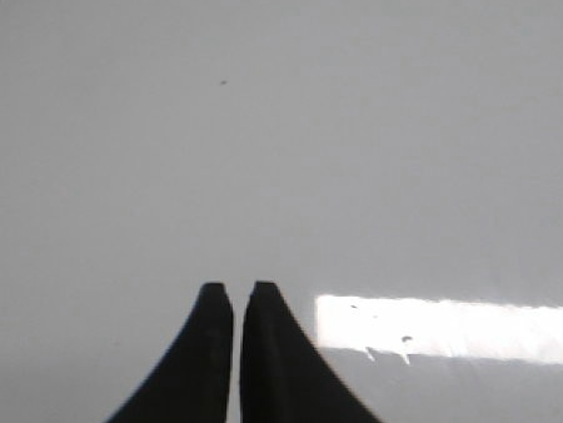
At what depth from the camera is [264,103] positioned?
38.1 centimetres

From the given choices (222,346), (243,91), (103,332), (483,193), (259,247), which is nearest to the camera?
(222,346)

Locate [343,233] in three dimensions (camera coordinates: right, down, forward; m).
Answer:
(0.033, 0.011, 0.336)

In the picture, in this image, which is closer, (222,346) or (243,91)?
(222,346)

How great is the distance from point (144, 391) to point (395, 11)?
1.325 feet

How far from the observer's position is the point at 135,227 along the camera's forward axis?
32.8 centimetres

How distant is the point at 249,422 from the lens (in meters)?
0.100

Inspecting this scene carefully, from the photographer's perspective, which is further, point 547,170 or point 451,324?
point 547,170

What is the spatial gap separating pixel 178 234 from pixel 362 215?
100mm

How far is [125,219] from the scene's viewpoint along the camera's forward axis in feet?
1.081

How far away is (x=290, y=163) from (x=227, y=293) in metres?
0.254

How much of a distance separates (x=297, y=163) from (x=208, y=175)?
0.052 meters

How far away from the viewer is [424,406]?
291 millimetres

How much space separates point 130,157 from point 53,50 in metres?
0.109

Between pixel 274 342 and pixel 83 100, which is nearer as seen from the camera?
pixel 274 342

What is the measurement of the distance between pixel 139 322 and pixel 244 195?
89mm

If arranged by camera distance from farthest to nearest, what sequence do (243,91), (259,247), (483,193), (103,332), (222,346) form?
(243,91) → (483,193) → (259,247) → (103,332) → (222,346)

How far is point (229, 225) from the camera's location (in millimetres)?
333

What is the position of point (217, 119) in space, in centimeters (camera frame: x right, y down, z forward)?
(-3.9, -5.6, 37.2)

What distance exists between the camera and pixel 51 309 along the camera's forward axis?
0.983ft

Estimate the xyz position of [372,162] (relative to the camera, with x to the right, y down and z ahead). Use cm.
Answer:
(5.3, -2.9, 36.2)

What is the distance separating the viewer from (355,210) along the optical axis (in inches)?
13.53

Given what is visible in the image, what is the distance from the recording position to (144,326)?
300 millimetres
